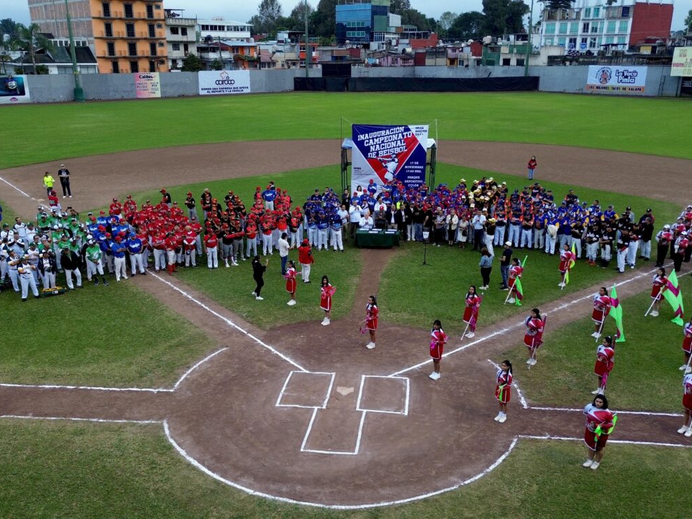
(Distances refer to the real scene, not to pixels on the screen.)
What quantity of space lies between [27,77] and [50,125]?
19254 millimetres

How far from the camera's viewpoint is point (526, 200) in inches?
941

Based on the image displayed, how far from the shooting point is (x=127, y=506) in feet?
32.9

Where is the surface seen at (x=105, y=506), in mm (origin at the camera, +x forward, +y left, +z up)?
(10063, 4123, -4223)

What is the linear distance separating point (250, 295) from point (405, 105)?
5179 cm

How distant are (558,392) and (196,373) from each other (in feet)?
28.2

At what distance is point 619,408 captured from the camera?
1298 cm

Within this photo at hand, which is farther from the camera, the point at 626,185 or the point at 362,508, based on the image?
the point at 626,185

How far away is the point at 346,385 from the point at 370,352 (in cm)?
185

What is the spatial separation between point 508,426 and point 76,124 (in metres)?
54.1

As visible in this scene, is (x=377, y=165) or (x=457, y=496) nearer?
(x=457, y=496)

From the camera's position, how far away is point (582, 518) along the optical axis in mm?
9781

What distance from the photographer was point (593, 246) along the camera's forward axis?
21773 mm

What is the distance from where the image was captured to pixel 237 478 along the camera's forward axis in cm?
1074

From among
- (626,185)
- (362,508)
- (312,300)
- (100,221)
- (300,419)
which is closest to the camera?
(362,508)

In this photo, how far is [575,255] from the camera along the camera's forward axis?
21314mm

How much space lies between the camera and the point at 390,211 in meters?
25.1

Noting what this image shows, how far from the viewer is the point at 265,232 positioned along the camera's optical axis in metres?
22.7

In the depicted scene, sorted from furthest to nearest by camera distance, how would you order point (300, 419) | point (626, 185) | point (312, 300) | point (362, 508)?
1. point (626, 185)
2. point (312, 300)
3. point (300, 419)
4. point (362, 508)

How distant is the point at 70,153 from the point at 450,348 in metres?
36.5

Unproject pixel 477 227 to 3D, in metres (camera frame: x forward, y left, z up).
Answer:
(23.04, -5.14, 1.25)

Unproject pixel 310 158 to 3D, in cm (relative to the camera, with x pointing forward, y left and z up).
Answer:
(4061, 243, 697)
